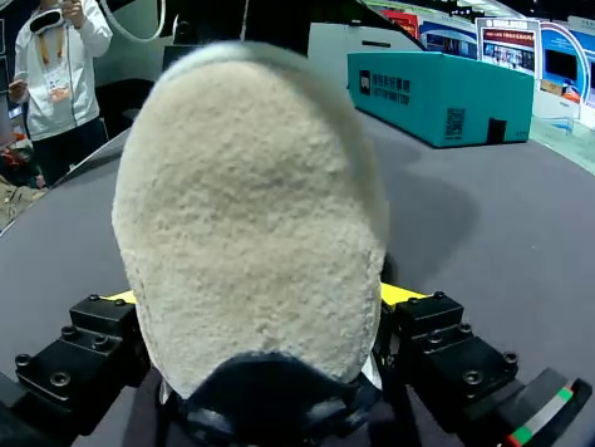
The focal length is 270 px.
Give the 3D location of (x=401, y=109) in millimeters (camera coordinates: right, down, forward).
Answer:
(187, -191, 412)

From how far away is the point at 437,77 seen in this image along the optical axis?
0.971 ft

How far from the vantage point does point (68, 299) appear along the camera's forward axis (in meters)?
0.132

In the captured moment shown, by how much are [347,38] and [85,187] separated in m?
2.645

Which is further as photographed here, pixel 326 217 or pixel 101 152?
pixel 101 152

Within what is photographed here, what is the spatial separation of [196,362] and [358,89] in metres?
0.635

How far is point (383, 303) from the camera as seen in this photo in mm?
90

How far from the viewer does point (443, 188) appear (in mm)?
246

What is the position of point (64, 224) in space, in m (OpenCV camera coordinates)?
(-0.256, 0.011, 0.213)

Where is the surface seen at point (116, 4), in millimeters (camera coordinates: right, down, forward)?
(-1774, -2152, 1495)

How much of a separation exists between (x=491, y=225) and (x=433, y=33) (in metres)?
4.767

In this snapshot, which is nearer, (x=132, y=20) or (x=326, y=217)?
(x=326, y=217)

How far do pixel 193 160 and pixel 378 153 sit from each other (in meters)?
0.322

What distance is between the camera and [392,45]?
221.3 centimetres

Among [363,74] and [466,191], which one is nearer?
[466,191]

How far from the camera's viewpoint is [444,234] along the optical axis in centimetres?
18.7

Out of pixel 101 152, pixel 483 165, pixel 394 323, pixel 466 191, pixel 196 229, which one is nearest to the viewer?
pixel 196 229

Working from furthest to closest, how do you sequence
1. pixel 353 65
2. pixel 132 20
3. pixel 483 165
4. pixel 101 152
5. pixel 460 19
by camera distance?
pixel 460 19 → pixel 132 20 → pixel 353 65 → pixel 101 152 → pixel 483 165

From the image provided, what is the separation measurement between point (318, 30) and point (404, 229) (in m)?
2.566

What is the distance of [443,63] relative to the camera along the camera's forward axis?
0.908 feet

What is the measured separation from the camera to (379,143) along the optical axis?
369 mm

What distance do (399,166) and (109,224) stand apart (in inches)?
12.80

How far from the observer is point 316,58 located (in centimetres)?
218.0
